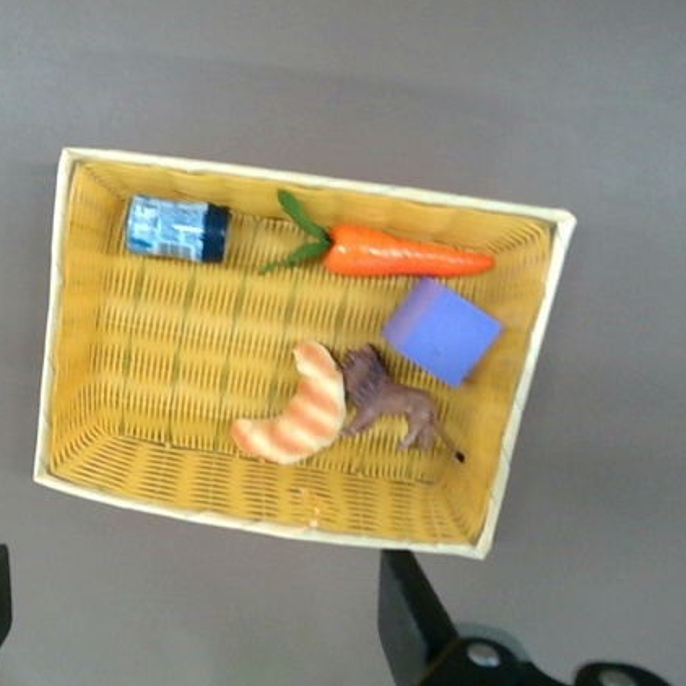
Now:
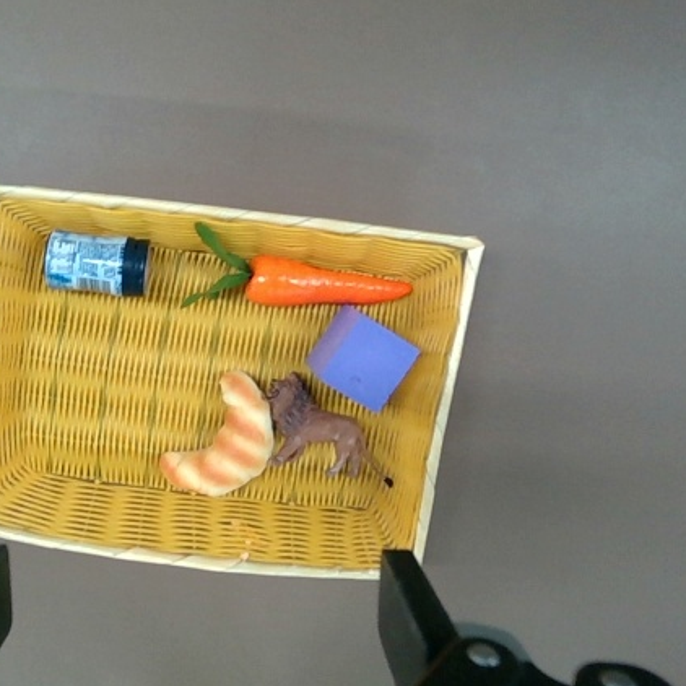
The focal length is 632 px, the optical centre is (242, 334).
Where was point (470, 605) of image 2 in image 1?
[536, 583]
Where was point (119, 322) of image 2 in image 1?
[195, 288]
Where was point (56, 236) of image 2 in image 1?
[138, 201]
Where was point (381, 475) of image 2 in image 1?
[451, 450]
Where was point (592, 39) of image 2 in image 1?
out of view
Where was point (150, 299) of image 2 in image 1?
[226, 266]
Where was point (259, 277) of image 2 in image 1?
[339, 246]
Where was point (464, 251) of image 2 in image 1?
[553, 224]
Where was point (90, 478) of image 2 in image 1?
[161, 442]
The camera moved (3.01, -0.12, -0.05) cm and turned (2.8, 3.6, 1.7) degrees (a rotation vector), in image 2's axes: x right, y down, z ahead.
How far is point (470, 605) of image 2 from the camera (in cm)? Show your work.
Match in image 1: (536, 583)
Lens distortion: small
Corrected for the turn = (536, 583) rotated by (-2.8, -3.6, -1.7) degrees = (502, 604)
Shift in x = 502 − 470 = 32 px
Pixels from centre = 502 − 242 = 260 px
Depth = (focal length × move right − pixels from centre × move ahead) / shift = (632 × 3.01 − 260 × (-0.05)) / 32 = (1902.32 − (-13)) / 32 = 1915.32 / 32 = 59.9 cm
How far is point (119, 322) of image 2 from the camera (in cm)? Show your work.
Match in image 1: (195, 288)
Lens distortion: small
Corrected for the turn = (195, 288) rotated by (-2.8, -3.6, -1.7) degrees = (154, 321)
Shift in x = 154 − 119 = 35 px
Pixels from centre = 154 − 242 = -88 px
Depth = (focal length × move right − pixels from centre × move ahead) / shift = (632 × 3.01 − (-88) × (-0.05)) / 35 = (1902.32 − 4.4) / 35 = 1897.92 / 35 = 54.2 cm
